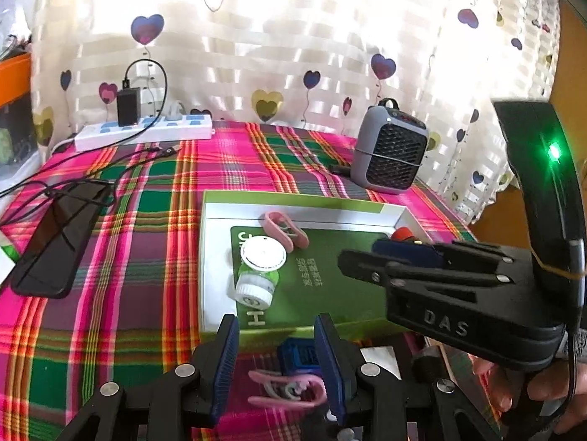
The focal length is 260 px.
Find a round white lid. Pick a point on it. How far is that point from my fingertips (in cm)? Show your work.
Where the fingertips would meet: pixel (273, 321), depth ≈ 13.1 cm
Round white lid: pixel (261, 254), depth ≈ 18.8 cm
Forward = object depth − fingertip depth = 18.8 − 13.1 = 5.7 cm
Right of the fingertips ≈ -0.9 cm
Down from the fingertips ≈ -3.5 cm
Total distance = √(forward² + right² + down²) = √(5.7² + (-0.9)² + (-3.5)²) = 6.7 cm
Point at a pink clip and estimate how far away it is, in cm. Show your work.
Location: (278, 225)
Edges: (265, 213), (300, 248)
Size in the image = √((300 − 265)² + (248 − 213)²) = 49 px
Actual size ≈ 4.8 cm
Depth = focal length × actual size ÷ size in the image = 260 × 4.8 ÷ 49 = 25.5 cm
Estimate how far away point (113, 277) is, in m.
0.184
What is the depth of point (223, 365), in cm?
8.2
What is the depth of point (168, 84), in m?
0.388
